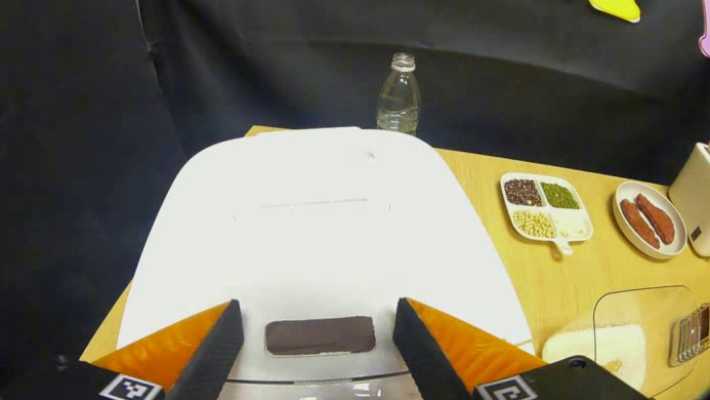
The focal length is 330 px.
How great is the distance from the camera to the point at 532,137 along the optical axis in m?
0.631

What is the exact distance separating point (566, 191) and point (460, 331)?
0.491 metres

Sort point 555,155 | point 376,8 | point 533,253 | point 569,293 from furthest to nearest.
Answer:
1. point 555,155
2. point 376,8
3. point 533,253
4. point 569,293

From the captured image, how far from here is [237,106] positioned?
65.4 cm

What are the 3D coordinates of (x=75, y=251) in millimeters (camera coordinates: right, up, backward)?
(-609, -148, -519)

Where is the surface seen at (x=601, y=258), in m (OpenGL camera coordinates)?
(0.378, -0.111, -0.390)

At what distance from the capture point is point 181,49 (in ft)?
1.836

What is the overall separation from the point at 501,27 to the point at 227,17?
1.686ft

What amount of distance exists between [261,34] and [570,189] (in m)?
0.649

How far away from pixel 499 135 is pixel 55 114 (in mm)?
891

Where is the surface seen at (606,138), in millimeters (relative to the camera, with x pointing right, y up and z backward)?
(593, 144, -590)

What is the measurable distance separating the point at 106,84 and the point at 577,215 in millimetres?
890

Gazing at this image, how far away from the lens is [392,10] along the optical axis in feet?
1.572

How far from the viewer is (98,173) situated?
20.79 inches

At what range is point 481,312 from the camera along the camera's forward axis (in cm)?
17.0

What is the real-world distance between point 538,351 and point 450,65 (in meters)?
0.540

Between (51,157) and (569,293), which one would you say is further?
(51,157)

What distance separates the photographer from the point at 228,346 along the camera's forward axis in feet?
0.424

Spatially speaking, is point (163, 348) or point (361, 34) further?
point (361, 34)

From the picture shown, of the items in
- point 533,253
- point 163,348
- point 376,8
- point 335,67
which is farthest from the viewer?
point 335,67

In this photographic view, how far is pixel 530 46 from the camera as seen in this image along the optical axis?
48.7cm

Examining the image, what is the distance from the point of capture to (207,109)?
66.5 cm
